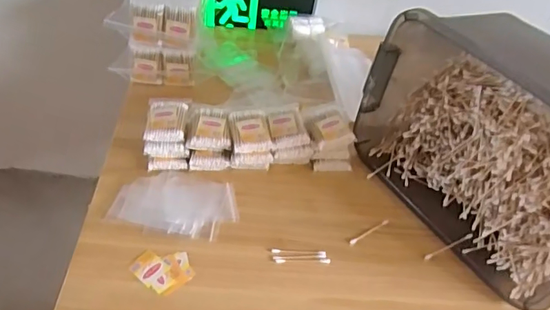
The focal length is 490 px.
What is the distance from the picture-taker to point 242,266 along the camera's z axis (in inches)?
24.95

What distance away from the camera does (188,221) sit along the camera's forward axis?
0.670 meters

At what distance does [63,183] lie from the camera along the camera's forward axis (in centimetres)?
129.0

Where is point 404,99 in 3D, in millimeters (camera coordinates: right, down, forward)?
(208, -89, 811)

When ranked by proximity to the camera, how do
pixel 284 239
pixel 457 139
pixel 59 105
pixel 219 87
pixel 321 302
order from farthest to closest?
pixel 59 105 > pixel 219 87 > pixel 457 139 > pixel 284 239 > pixel 321 302

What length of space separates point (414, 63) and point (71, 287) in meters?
0.608

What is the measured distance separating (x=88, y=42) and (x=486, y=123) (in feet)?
4.125

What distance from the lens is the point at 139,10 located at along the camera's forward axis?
31.14 inches

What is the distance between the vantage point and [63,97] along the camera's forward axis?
156.3cm

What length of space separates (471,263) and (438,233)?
58mm

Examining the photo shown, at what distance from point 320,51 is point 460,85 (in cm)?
26.7

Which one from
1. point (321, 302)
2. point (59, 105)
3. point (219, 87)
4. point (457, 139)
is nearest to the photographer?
point (321, 302)

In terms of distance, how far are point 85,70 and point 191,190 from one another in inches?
41.04

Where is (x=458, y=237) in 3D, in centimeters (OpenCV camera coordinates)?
(25.2, 11.5, 68.5)

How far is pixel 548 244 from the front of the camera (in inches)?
24.69

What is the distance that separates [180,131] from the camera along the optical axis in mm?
709

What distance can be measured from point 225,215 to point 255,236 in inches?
2.05

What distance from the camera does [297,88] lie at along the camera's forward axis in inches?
33.98

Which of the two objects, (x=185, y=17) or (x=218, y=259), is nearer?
(x=218, y=259)

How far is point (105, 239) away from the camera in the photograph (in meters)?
0.641

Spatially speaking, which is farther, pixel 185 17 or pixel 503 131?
pixel 185 17

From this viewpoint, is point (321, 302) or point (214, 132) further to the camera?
point (214, 132)

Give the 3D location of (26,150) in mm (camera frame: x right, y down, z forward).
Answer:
(-804, -12, 1543)
